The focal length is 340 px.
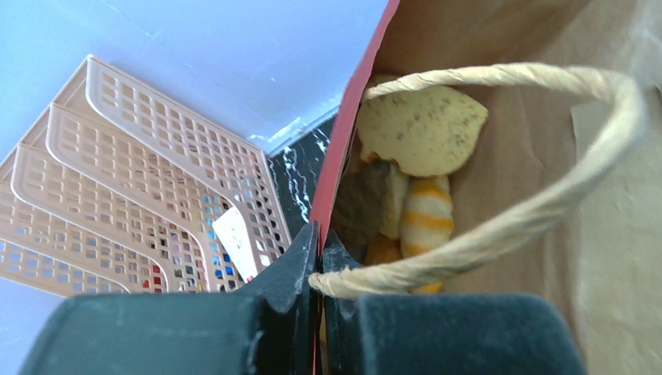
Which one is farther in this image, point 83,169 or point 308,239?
point 83,169

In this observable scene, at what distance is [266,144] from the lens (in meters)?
0.563

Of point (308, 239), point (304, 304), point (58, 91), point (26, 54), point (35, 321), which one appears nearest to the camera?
point (304, 304)

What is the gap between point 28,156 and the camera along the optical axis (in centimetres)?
41.3

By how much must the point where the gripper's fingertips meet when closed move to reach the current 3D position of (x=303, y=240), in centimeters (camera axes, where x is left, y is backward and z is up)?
(0.6, 2.8, 0.1)

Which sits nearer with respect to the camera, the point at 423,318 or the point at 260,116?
the point at 423,318

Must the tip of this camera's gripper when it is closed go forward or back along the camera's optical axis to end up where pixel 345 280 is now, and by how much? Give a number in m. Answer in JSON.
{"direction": "back", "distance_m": 0.066}

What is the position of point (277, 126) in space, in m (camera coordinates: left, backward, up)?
(0.077, -0.545, 0.103)

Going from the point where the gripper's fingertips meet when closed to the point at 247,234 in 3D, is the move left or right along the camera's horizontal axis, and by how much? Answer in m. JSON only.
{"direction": "left", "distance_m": 0.092}

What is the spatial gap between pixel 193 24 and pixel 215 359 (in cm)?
42.3

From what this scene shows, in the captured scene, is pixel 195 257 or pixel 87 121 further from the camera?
pixel 195 257

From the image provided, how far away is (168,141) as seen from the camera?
390 millimetres

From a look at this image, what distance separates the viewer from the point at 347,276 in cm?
8.6

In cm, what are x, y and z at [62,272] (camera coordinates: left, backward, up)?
(40.9, -52.0, -12.7)

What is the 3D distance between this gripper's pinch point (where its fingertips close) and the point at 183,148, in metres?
0.315

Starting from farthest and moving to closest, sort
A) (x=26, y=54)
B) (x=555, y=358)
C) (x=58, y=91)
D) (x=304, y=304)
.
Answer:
(x=58, y=91), (x=26, y=54), (x=304, y=304), (x=555, y=358)

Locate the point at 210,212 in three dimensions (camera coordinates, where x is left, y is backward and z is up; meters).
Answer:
(0.172, -0.506, -0.032)

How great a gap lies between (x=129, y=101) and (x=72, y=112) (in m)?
0.087

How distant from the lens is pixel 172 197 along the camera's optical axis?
1.510 ft

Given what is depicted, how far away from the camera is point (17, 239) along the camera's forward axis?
0.431 metres

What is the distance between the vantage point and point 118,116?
13.57 inches

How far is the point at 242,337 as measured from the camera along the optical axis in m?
0.033

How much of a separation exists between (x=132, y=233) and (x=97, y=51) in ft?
0.781

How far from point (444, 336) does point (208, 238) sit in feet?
1.562

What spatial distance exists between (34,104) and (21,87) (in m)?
0.026

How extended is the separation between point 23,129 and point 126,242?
0.195 meters

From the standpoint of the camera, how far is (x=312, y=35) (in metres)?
0.422
